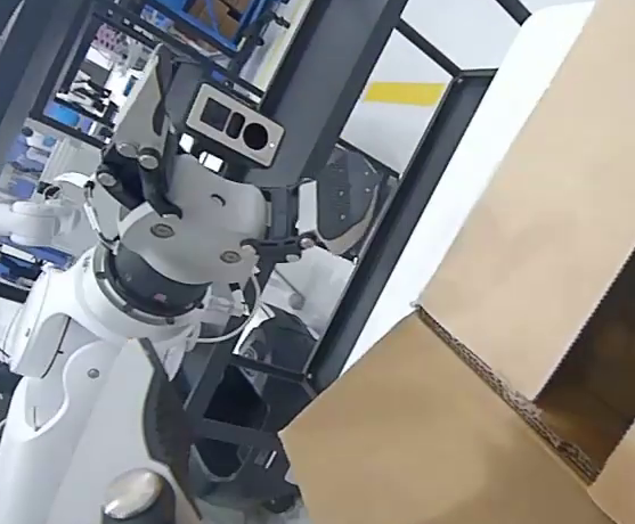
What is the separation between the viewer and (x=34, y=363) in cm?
37.9

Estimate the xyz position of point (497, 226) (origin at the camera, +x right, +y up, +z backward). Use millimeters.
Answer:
(104, 18, -317)

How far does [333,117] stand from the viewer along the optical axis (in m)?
0.75

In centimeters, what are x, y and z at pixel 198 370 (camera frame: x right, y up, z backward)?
(-16.0, -15.7, -80.9)

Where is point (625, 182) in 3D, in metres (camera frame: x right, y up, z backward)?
(0.145, 0.036, -0.242)

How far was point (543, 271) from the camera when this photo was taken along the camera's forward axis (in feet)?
0.89

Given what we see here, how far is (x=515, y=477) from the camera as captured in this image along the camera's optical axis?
0.763 ft

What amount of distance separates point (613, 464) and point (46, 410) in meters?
0.34

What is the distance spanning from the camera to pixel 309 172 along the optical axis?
74.5cm

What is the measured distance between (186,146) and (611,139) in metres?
0.26

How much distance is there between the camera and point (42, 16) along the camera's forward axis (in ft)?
2.14

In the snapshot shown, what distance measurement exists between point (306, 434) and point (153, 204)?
162 mm

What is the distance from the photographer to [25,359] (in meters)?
0.38

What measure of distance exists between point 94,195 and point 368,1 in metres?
0.60

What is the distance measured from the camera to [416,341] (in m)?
0.33

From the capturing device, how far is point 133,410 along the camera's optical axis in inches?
4.06

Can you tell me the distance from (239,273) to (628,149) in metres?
0.22
